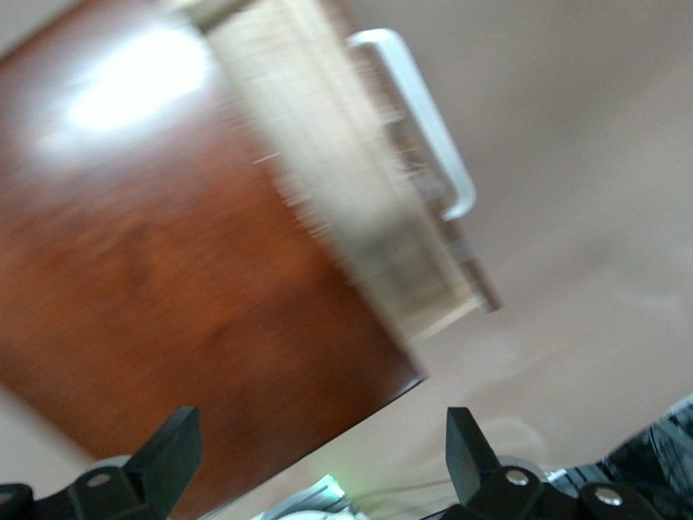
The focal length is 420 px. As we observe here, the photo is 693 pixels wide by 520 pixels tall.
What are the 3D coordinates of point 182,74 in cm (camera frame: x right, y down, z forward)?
(-10.0, -11.4, 25.0)

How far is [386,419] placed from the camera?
0.617 metres

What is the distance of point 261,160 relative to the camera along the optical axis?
273mm

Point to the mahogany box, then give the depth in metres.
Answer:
(162,272), 0.287 metres

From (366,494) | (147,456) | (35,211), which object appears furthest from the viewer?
(366,494)

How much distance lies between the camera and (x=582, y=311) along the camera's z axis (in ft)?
1.994

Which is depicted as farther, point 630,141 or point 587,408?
point 587,408

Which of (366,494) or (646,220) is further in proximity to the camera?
(366,494)

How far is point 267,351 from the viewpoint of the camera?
31.8cm

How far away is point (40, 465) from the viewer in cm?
55.6

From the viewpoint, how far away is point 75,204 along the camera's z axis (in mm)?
264

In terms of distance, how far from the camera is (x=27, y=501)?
3.98 inches

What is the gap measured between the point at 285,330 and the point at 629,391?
637 millimetres

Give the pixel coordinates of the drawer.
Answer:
[337,195]

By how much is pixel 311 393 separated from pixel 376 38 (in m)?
0.371

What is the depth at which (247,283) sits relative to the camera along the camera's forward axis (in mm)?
299

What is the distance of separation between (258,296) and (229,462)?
0.152 m

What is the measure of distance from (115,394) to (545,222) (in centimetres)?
52.0

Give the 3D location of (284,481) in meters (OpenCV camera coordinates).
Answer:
(-0.098, 0.325, 0.626)
